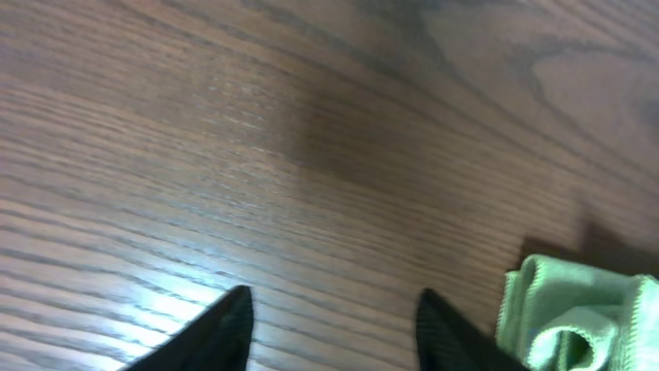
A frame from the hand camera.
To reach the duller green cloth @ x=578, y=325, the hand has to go right.
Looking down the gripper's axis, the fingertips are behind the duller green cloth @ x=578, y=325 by 5.5 cm.
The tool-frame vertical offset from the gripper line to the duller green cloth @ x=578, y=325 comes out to 7.2 cm down.
